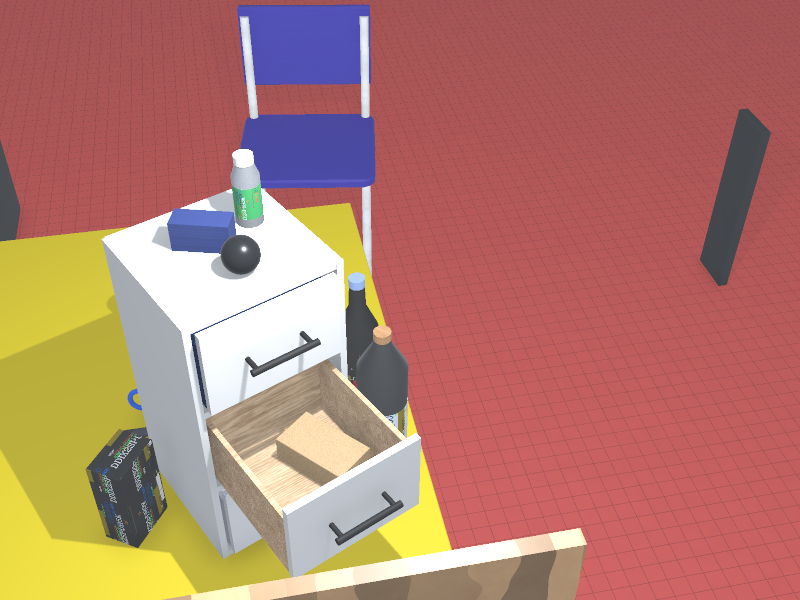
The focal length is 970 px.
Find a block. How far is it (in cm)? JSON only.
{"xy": [200, 230], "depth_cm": 139.5}
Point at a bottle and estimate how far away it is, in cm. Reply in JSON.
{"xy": [246, 190], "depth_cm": 142.4}
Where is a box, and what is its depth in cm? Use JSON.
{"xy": [127, 487], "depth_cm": 155.1}
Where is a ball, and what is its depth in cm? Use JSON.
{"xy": [240, 254], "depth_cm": 134.4}
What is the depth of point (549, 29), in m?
4.92
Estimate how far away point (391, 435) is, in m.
1.45
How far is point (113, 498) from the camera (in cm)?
156.2
